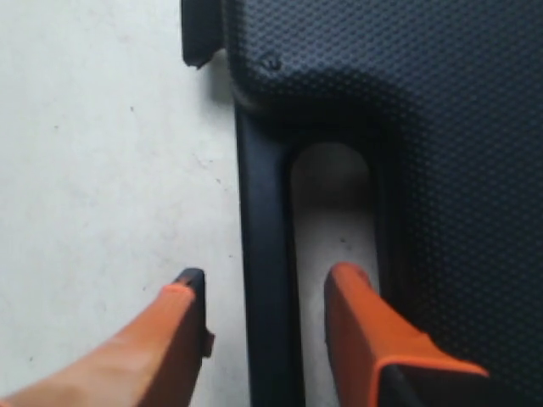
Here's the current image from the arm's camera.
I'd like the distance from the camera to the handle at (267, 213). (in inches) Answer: 4.1
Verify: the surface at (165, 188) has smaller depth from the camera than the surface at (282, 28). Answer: no
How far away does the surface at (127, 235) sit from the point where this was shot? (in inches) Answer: 6.1
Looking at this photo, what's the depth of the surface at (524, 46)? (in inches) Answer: 3.9
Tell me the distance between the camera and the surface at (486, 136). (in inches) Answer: 3.8
